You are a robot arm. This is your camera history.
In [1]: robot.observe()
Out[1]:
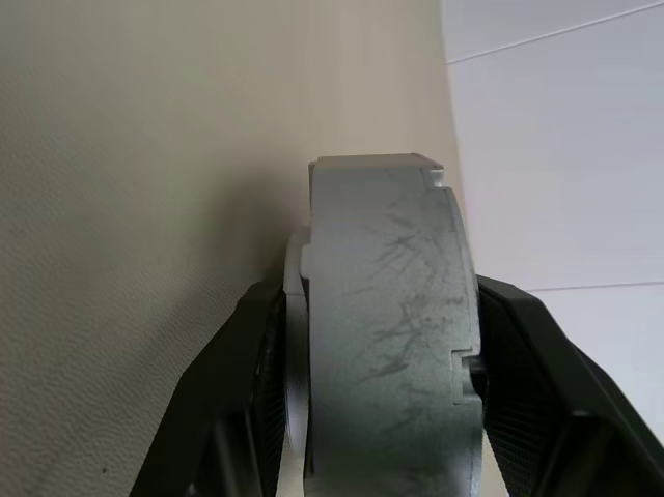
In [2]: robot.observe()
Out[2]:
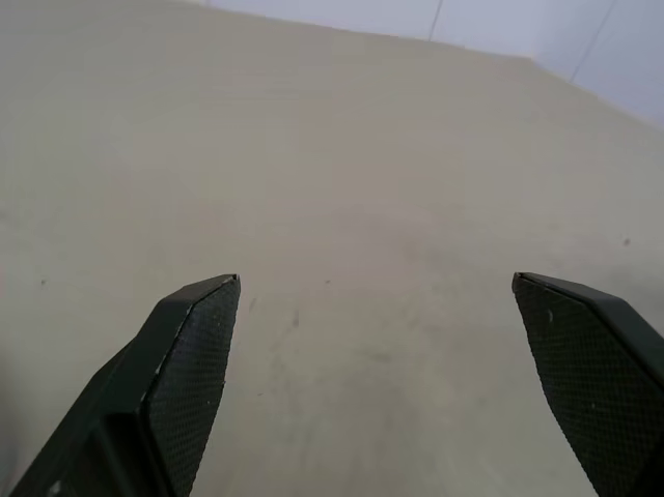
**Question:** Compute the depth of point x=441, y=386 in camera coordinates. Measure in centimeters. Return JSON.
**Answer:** {"value_cm": 17.0}

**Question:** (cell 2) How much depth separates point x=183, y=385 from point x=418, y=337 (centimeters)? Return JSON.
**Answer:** {"value_cm": 12.1}

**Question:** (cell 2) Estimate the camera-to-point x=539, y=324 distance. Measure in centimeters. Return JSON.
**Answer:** {"value_cm": 9.1}

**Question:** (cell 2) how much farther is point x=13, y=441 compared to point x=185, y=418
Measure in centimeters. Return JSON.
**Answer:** {"value_cm": 5.8}

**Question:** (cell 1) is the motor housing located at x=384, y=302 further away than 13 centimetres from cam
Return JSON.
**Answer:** {"value": false}

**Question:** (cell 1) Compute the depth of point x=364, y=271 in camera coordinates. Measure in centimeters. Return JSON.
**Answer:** {"value_cm": 7.3}

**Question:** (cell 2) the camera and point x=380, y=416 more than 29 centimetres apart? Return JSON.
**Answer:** {"value": false}

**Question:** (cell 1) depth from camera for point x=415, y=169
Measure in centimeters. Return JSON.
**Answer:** {"value_cm": 8.8}

